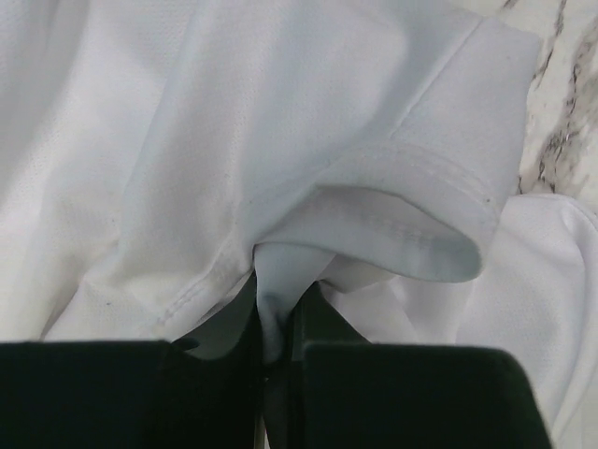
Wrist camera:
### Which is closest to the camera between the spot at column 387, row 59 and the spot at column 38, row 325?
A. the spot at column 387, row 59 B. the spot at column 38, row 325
A.

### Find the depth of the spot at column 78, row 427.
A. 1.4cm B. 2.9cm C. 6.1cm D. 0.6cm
B.

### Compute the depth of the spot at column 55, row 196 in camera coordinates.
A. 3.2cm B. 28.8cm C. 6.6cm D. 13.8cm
D.

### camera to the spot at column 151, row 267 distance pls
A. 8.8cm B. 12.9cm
B.

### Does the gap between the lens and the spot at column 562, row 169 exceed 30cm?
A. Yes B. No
B.

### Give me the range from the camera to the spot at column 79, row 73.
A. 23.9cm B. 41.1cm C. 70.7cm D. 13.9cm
D.

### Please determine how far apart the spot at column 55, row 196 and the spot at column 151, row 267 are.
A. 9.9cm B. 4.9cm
B.

